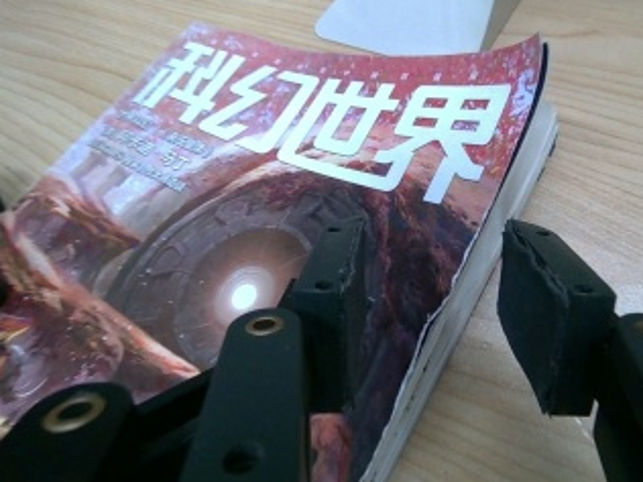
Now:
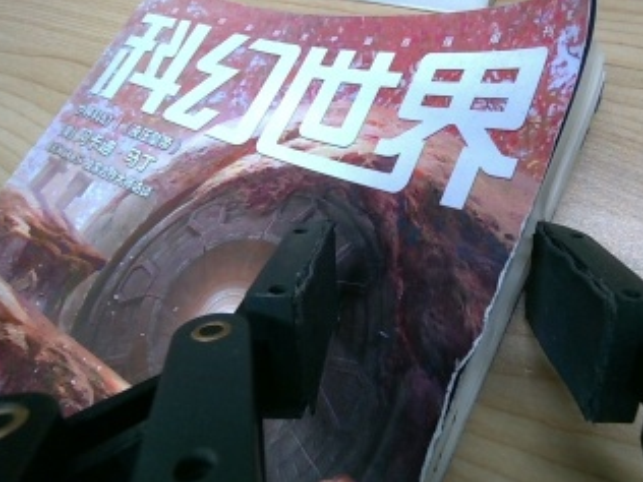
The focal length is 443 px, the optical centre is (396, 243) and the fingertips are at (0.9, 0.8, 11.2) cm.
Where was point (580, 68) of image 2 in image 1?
[534, 101]
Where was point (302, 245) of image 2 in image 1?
[338, 242]
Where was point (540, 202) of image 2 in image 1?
[501, 202]
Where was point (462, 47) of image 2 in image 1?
[448, 82]
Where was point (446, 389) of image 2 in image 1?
[419, 337]
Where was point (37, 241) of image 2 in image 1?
[76, 220]
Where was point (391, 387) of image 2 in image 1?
[375, 340]
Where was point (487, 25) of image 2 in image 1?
[467, 66]
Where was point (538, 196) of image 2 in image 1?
[498, 195]
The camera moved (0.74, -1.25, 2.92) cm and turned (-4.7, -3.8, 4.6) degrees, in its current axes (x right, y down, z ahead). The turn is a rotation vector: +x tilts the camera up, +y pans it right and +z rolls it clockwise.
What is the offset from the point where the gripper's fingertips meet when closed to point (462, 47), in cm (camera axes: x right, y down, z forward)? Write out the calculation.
Match in image 1: (448, 82)
Lens distortion: too large to triangulate
Estimated depth ≈ 12.1 cm
Right of the camera = (x - centre x) * depth / focal length = (462 - 396) * 12.1 / 443 = 1.8 cm
Down from the camera = (y - centre y) * depth / focal length = (47 - 243) * 12.1 / 443 = -5.4 cm
From the fingertips = (right, down, depth) - fingertips = (1.8, -5.4, 12.1) - (0.9, 0.8, 11.2) = (0.9, -6.2, 0.9) cm
Is that point where the fingertips would close? no
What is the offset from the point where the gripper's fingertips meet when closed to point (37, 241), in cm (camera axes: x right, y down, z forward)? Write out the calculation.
Match in image 1: (76, 220)
Lens distortion: small
Corrected for the turn = (76, 220) rotated by (4.7, 3.8, -4.6) degrees = (115, 209)
Parallax in x = 115 - 37 = 78 px
Pixels from centre = 115 - 396 = -281 px
Depth = (focal length * move right - pixels from centre * move ahead) / parallax = (443 * 0.74 - (-281) * 2.92) / 78 = (327.82 - (-820.52)) / 78 = 1148.34 / 78 = 14.7 cm
Right of the camera ≈ -12.1 cm
Down from the camera ≈ -0.1 cm
From the fingertips = (right, down, depth) - fingertips = (-12.1, -0.1, 14.7) - (0.9, 0.8, 11.2) = (-13.0, -0.9, 3.5) cm
Is that point where the fingertips would close? no
